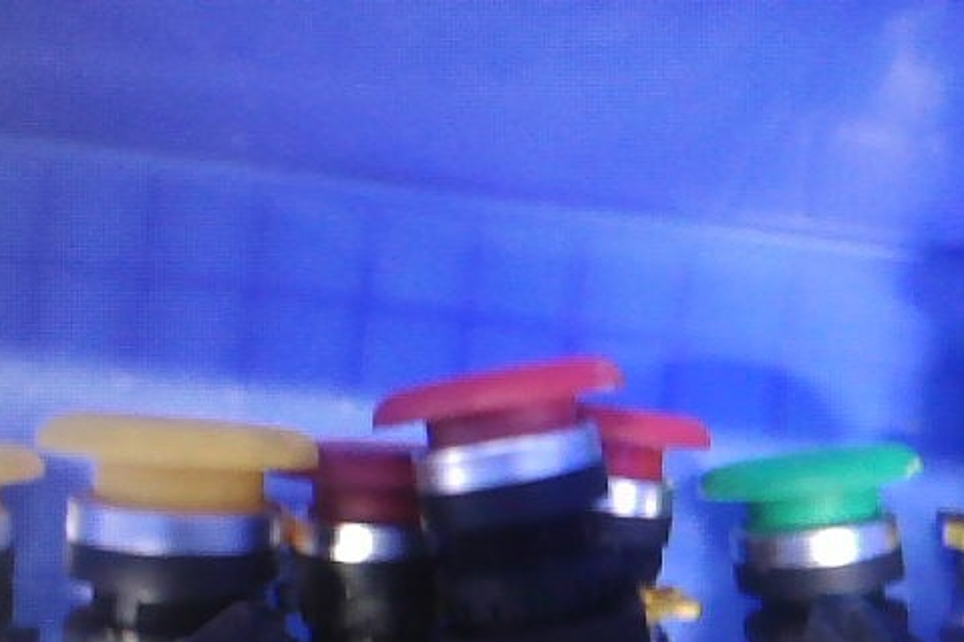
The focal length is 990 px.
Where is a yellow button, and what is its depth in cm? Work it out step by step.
Location: (159, 461)
Edges: (174, 510), (179, 420)
Span in pixels = sqrt((179 - 174)^2 + (510 - 420)^2) = 90 px
Actual span: about 1.3 cm
Distance = focal length * actual span / span in pixels = 990 * 1.3 / 90 = 14.3 cm
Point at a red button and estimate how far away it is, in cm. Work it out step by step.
Location: (518, 401)
Edges: (375, 424), (621, 384)
Span in pixels = sqrt((621 - 375)^2 + (424 - 384)^2) = 249 px
Actual span: about 3.4 cm
Distance = focal length * actual span / span in pixels = 990 * 3.4 / 249 = 13.5 cm
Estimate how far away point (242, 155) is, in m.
0.184
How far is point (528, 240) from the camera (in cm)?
19.1
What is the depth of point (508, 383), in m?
0.130
